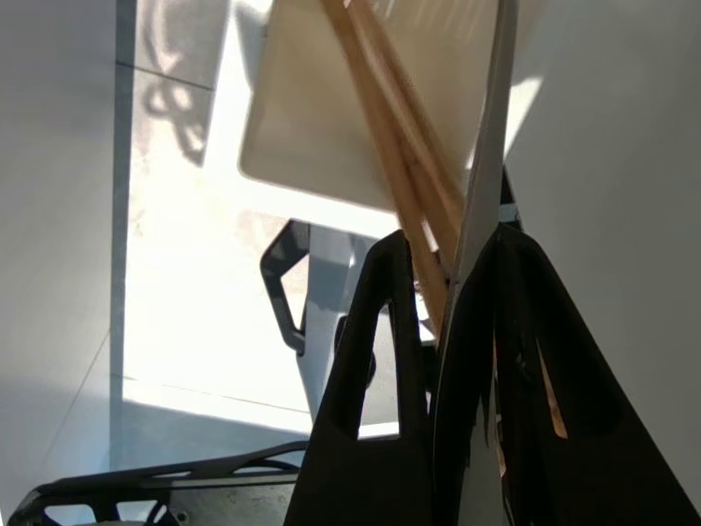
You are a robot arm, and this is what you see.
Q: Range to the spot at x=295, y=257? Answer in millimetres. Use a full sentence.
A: The spot at x=295, y=257 sits 687 mm from the camera.
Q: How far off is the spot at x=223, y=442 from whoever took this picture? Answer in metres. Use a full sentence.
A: From the viewpoint of this photo, the spot at x=223, y=442 is 1.34 m away.
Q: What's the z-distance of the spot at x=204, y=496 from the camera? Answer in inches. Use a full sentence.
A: The depth of the spot at x=204, y=496 is 16 in.
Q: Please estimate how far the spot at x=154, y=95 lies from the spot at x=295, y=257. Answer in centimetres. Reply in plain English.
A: Straight-line distance, the spot at x=154, y=95 to the spot at x=295, y=257: 33 cm.
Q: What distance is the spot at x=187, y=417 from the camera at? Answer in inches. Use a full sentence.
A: The depth of the spot at x=187, y=417 is 51 in.
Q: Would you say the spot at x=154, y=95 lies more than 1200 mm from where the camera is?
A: no
